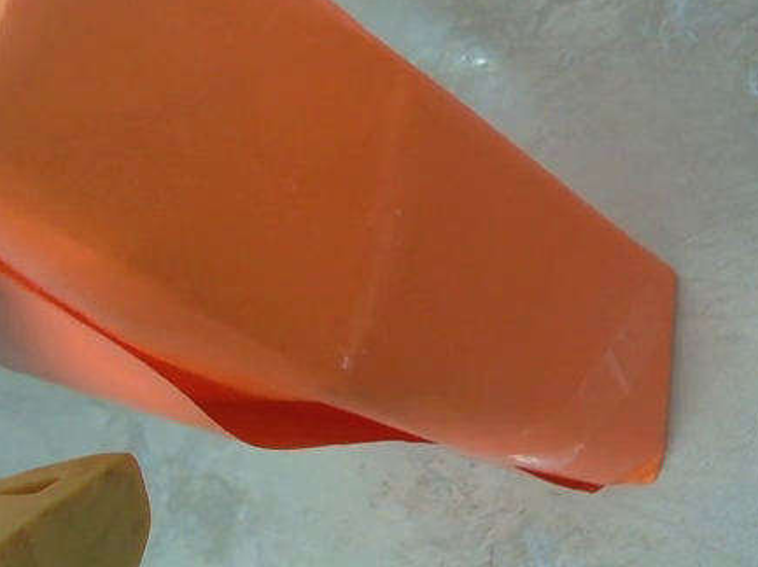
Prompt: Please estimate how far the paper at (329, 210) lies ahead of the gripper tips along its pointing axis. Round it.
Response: 4 centimetres

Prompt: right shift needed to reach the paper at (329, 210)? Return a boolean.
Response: false

